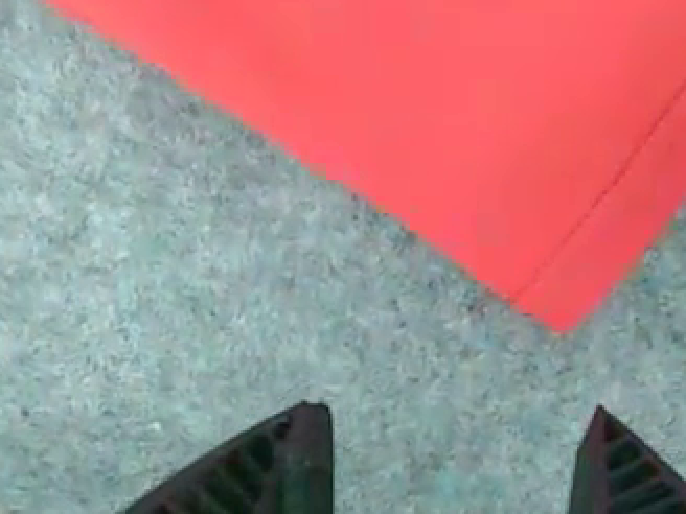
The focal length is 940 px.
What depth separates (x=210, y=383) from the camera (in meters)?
0.24

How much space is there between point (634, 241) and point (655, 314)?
0.03m

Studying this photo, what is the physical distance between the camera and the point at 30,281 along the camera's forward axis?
0.780 feet

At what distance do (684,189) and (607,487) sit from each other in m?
0.13

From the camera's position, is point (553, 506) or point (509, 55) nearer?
point (509, 55)

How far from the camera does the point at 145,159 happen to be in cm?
23.1

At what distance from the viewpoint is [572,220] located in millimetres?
225

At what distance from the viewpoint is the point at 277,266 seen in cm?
23.7

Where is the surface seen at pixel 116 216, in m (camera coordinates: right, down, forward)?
(-0.055, -0.010, 0.234)

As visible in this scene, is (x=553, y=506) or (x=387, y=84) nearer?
(x=387, y=84)

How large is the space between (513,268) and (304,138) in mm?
59

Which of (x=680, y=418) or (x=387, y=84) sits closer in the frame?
(x=387, y=84)

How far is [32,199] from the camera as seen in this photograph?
0.23 m

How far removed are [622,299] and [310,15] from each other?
0.11m

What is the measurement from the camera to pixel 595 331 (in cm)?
24.4

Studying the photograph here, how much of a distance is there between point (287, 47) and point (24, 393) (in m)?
0.11

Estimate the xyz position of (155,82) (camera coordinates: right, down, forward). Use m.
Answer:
(-0.044, -0.041, 0.227)

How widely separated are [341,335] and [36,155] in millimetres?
86

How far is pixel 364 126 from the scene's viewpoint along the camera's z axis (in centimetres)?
22.1

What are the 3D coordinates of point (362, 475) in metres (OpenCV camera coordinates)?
(0.005, 0.058, 0.250)

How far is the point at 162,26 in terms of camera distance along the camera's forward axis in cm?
21.5
